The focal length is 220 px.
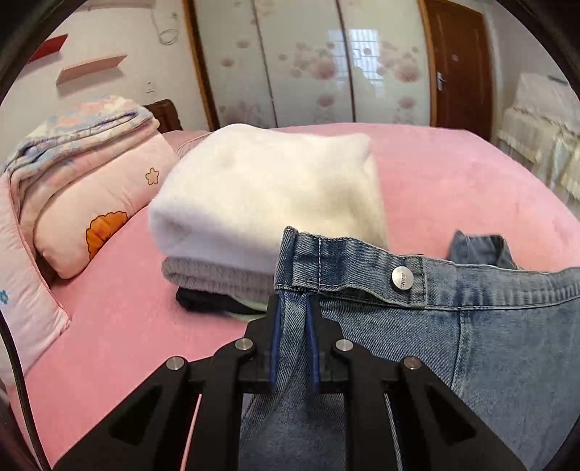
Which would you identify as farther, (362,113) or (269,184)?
(362,113)

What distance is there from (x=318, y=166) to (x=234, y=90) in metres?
2.09

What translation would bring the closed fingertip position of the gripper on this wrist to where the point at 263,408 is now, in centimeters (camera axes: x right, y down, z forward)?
(-1.1, 4.3, -4.6)

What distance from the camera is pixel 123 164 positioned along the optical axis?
54.3cm

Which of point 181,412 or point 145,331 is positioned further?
point 145,331

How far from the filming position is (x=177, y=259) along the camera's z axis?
0.25 meters

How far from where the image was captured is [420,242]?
0.32 m

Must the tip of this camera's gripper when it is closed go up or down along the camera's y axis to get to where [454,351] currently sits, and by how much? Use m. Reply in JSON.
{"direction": "down", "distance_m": 0.040}

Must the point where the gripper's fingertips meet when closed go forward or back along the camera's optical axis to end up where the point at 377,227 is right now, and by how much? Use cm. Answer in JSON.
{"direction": "forward", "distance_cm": 6.6}

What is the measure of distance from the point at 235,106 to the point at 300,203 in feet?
7.02

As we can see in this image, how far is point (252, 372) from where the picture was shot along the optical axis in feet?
0.21

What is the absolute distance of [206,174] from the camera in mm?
241

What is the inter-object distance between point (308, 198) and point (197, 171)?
13.6cm

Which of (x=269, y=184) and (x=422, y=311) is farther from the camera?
(x=269, y=184)

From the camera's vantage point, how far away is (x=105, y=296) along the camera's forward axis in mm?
327

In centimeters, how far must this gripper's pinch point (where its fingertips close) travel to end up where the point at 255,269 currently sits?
10.0

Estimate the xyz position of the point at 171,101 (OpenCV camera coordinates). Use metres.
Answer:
(-0.980, -1.211, 1.401)

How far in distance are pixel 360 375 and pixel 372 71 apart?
2.05 meters

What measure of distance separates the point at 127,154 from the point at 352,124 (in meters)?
1.11

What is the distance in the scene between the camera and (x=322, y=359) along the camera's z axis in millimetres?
70

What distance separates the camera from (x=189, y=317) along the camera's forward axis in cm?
28.1

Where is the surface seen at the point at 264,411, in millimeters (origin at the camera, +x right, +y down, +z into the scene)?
(-11, 79, 84)

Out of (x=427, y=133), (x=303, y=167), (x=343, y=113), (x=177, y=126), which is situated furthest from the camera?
(x=343, y=113)

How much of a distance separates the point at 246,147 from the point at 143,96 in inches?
63.80

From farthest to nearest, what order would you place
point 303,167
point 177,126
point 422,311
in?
point 177,126 → point 303,167 → point 422,311

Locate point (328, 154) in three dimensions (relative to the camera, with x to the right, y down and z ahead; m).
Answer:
(0.052, -0.115, 0.265)

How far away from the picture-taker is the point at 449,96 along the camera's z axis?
5.195ft
